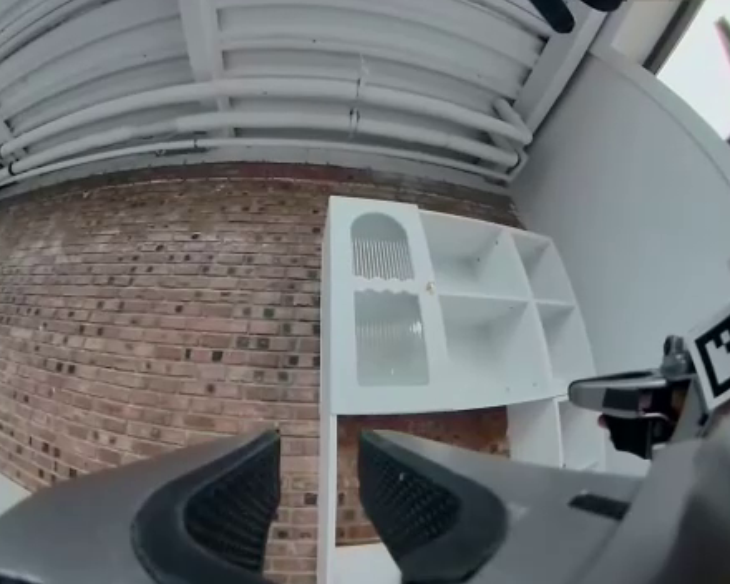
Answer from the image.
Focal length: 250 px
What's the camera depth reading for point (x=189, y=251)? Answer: 92 cm
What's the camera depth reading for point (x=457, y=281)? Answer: 109 cm
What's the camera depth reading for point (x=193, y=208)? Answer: 103 cm
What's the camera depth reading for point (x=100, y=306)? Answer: 70 cm
